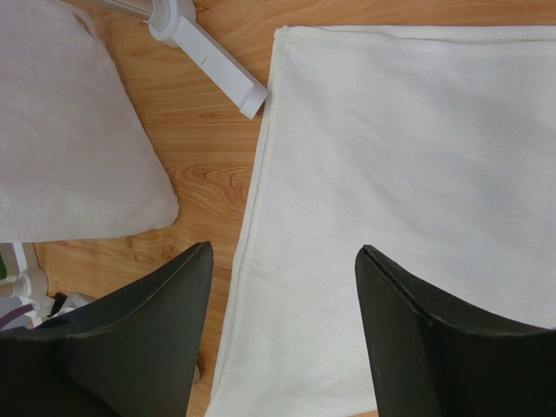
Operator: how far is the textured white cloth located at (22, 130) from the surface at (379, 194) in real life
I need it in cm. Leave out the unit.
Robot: 34.5
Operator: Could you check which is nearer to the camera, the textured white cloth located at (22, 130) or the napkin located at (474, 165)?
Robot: napkin
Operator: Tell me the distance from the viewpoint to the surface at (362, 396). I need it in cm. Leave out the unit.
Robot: 33.0
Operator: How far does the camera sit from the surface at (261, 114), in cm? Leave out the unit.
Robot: 38.6
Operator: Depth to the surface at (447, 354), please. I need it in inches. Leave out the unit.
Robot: 2.5
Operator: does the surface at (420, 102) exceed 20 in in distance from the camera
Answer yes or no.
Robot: No
